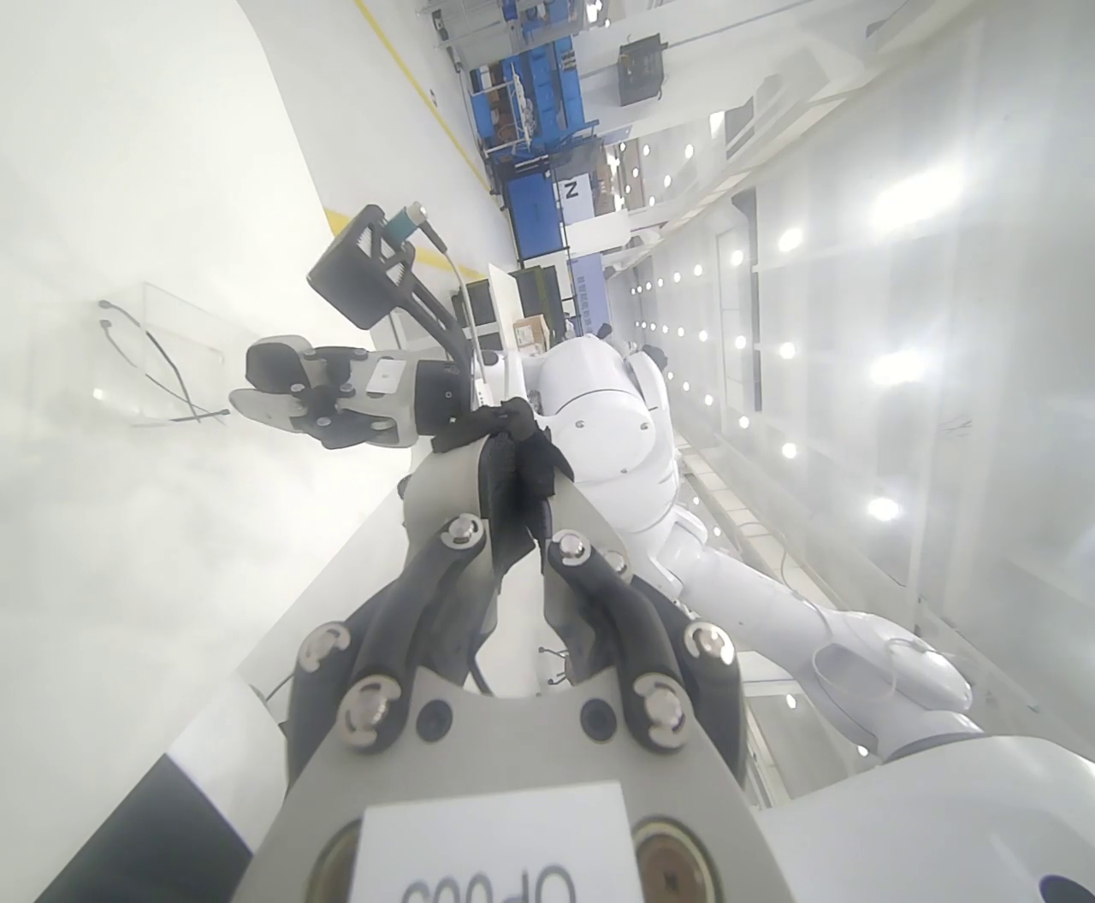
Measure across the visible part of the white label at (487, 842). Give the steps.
Physical span: about 3.4 cm
Edges: (360, 842), (631, 842)
Apparent span = 631 - 360 = 271 px
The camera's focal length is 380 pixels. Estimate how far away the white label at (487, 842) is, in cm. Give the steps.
Depth = focal length * physical span / apparent span = 380 * 3.4 / 271 = 4.8 cm
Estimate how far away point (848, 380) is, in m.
4.25
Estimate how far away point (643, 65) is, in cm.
414.8
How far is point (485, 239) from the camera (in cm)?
428.6
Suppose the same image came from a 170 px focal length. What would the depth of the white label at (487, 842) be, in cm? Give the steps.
Depth = focal length * physical span / apparent span = 170 * 3.4 / 271 = 2.1 cm
